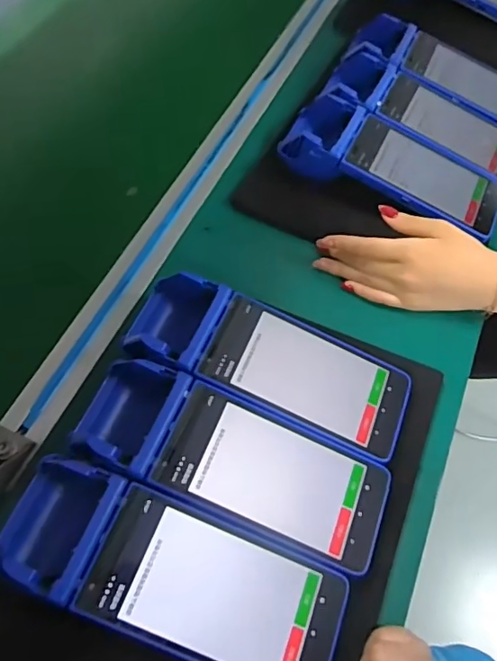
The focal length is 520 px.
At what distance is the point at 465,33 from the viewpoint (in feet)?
2.294

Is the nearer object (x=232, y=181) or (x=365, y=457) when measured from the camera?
(x=365, y=457)

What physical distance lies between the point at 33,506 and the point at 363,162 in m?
0.407

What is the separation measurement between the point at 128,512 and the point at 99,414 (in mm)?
85

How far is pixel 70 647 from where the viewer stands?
326mm

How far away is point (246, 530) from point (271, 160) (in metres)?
0.381

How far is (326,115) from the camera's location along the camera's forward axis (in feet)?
1.758

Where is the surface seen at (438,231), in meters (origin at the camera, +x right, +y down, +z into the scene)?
(0.166, -0.087, 0.449)

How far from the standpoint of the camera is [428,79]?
1.834ft

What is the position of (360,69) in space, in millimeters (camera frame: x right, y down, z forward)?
(124, -288, 566)

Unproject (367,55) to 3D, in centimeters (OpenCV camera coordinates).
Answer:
(13.1, -30.2, 56.2)

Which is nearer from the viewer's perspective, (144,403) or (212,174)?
(144,403)

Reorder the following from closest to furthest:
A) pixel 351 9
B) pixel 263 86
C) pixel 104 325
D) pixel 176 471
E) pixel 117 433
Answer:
pixel 176 471, pixel 117 433, pixel 104 325, pixel 263 86, pixel 351 9

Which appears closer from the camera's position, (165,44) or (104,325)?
(104,325)

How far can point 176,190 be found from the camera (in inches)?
21.31

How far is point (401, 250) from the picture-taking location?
449 millimetres

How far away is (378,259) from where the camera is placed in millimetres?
461

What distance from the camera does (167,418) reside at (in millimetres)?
364

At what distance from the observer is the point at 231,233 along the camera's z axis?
1.670 ft

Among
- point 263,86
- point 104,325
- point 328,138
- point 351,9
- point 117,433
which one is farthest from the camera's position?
point 351,9

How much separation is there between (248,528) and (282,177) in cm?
35.4

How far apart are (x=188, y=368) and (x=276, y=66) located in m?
0.457

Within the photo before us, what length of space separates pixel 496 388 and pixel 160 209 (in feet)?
3.485
